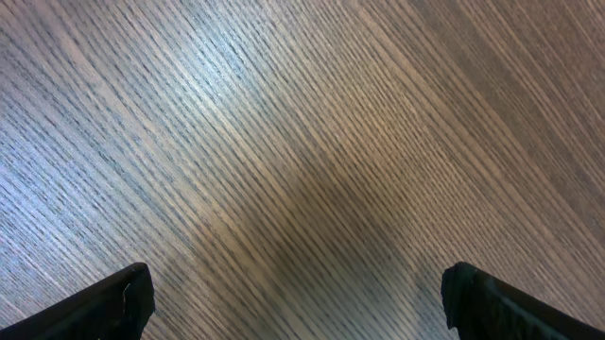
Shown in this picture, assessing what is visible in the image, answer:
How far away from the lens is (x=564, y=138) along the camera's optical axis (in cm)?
13.3

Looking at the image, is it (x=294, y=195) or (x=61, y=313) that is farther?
(x=294, y=195)

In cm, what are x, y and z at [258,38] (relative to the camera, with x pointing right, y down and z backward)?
(-1.7, -5.1, -11.7)

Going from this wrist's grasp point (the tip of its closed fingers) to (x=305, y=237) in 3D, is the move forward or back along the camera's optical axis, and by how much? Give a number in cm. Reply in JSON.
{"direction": "forward", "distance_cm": 2.8}

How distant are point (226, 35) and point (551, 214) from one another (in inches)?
6.18

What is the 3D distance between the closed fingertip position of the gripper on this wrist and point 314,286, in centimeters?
3.3

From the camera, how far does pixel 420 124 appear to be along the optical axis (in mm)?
125

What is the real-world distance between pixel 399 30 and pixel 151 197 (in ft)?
0.383

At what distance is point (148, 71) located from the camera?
11.3cm

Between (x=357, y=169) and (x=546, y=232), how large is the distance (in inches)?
3.59

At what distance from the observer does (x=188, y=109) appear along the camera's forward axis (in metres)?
0.115

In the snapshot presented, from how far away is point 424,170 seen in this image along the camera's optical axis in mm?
127

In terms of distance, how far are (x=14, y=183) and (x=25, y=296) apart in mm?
42

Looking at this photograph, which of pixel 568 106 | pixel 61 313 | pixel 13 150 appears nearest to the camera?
pixel 61 313

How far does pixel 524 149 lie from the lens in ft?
0.430

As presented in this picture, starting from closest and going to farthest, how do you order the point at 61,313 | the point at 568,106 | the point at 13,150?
the point at 61,313 → the point at 13,150 → the point at 568,106

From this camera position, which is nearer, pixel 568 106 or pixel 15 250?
pixel 15 250

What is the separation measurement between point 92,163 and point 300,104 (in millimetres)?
81

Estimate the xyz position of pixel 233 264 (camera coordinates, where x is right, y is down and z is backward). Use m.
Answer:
(-0.028, 0.037, -0.120)

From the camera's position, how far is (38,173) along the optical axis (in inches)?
4.36

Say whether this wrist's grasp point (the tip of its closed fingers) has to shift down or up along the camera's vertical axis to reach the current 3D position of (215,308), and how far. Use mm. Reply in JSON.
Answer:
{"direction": "down", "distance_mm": 21}

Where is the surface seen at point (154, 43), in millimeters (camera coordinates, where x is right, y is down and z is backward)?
(-55, -47, -113)

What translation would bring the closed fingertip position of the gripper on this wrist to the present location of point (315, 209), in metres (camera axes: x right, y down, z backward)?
(0.005, -0.018, -0.027)

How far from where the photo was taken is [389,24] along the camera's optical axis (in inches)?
4.79

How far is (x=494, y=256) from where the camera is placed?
13.2cm

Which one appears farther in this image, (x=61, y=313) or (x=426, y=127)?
(x=426, y=127)

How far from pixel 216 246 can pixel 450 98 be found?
11.2 centimetres
